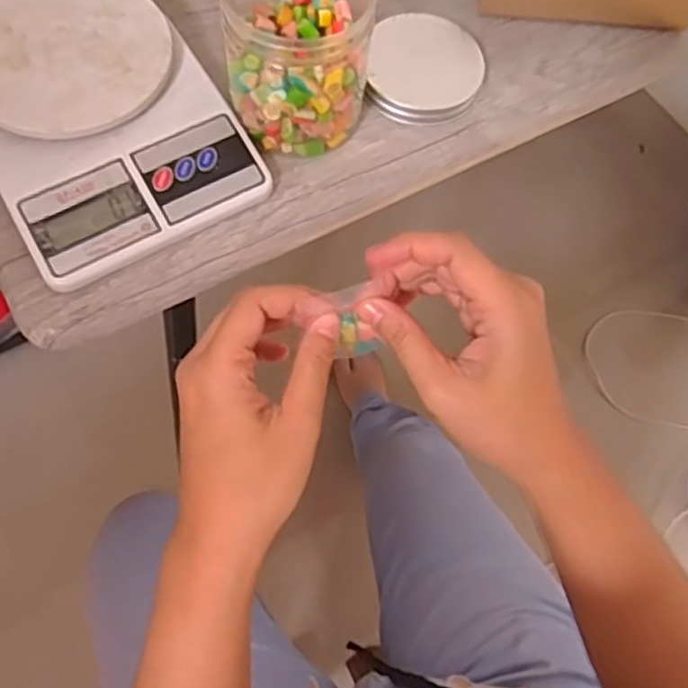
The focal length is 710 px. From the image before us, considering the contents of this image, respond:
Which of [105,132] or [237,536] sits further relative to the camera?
[105,132]

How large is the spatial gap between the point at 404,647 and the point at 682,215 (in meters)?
1.178

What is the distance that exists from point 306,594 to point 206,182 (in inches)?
33.47

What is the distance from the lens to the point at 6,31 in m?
0.441

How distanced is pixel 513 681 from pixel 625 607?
223 mm

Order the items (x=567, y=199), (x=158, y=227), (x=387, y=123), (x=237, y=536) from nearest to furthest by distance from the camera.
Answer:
(x=237, y=536) → (x=158, y=227) → (x=387, y=123) → (x=567, y=199)

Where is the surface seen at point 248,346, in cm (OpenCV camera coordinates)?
(-4.0, 0.0, 29.6)

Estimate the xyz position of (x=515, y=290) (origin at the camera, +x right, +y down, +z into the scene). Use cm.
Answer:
(6.8, -2.2, 28.8)

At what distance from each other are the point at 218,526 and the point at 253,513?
1.5 centimetres

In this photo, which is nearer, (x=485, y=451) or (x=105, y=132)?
(x=485, y=451)

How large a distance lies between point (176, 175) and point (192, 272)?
0.062 meters

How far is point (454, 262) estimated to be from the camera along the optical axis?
0.942 ft

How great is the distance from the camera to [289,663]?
0.607 metres

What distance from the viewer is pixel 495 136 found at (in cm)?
48.8

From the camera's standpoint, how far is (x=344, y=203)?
45.5cm

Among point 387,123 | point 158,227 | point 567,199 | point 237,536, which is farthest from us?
point 567,199

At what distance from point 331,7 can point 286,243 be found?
150mm

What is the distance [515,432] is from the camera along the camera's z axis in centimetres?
30.1

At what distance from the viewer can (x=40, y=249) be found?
408 mm

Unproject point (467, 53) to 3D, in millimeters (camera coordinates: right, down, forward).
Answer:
(85, -203, 490)

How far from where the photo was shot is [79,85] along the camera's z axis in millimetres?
430

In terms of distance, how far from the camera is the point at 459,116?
491mm

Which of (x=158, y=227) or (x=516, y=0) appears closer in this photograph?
(x=158, y=227)
